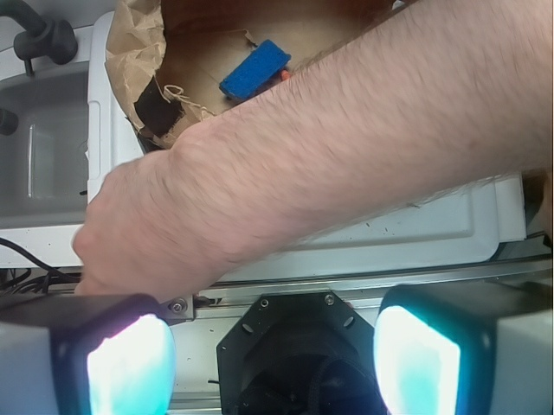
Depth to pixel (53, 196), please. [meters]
0.293
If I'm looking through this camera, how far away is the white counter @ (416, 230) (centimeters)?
28.0
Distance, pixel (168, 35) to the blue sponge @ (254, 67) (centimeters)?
10.1
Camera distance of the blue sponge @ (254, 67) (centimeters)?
26.0
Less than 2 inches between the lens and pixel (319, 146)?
nope
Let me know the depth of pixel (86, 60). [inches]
11.7
